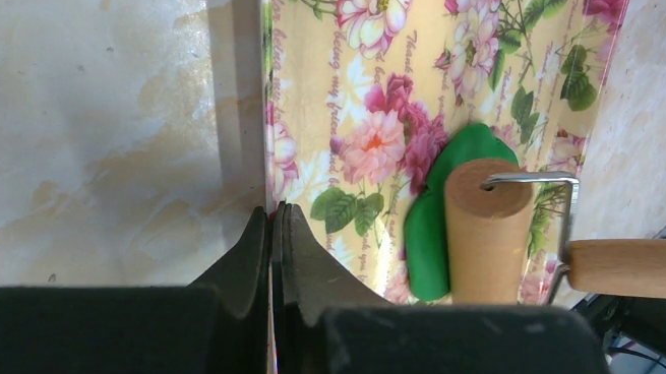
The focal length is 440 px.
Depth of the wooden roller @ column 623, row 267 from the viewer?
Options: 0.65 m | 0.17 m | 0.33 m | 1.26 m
0.17 m
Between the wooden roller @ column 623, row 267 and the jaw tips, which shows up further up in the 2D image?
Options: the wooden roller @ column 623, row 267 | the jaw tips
the jaw tips
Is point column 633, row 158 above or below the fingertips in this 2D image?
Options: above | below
above
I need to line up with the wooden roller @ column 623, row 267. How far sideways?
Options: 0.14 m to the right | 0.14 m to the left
0.14 m to the right
